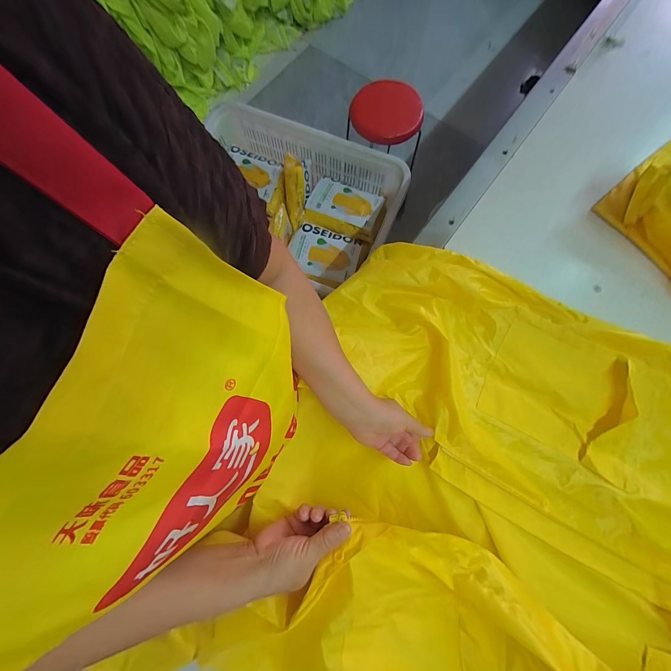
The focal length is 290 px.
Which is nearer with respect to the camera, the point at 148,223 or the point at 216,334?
the point at 148,223

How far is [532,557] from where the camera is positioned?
0.403 meters

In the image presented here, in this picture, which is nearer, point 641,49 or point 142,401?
point 142,401

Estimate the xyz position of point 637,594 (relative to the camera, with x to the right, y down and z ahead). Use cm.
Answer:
(40.5, 34.8, 39.4)

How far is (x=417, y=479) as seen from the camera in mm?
434

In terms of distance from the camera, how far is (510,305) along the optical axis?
47.4 cm

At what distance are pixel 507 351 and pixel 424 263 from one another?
7.58 inches

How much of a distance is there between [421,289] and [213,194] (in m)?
0.358

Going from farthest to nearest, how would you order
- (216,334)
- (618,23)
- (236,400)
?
(618,23)
(236,400)
(216,334)

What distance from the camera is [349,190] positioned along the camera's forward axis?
1148 mm

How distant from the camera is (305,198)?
1.160 meters

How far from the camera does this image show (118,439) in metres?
0.152

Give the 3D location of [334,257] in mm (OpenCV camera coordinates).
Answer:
(-2, -291, 1096)

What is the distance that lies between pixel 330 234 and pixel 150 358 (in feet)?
3.413

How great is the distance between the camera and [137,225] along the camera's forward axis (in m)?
0.145

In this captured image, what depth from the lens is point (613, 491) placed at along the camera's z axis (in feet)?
1.325

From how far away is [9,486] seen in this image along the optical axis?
0.130 meters

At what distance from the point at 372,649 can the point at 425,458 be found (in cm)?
22.7

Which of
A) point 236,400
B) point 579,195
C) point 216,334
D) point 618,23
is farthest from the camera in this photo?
point 618,23

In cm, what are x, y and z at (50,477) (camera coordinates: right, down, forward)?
(-13.4, 6.6, 13.8)

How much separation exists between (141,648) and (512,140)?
1000 mm

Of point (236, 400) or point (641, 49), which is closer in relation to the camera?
point (236, 400)

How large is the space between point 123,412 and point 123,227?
93mm
